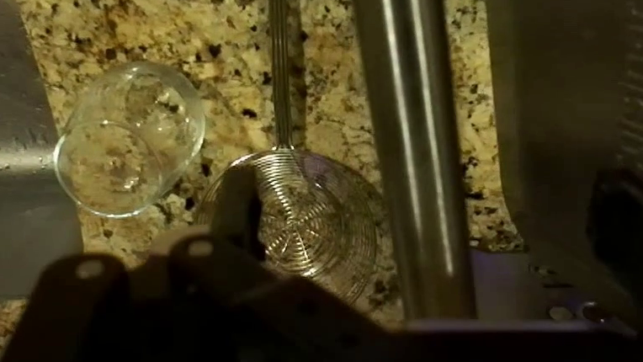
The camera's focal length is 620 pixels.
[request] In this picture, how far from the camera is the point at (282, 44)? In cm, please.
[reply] 41.7 centimeters, roughly.
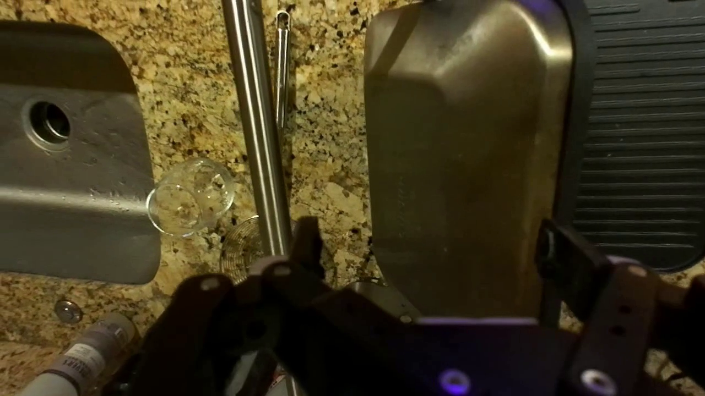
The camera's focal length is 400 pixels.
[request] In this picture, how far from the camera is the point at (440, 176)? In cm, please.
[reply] 27.2 centimeters, roughly.
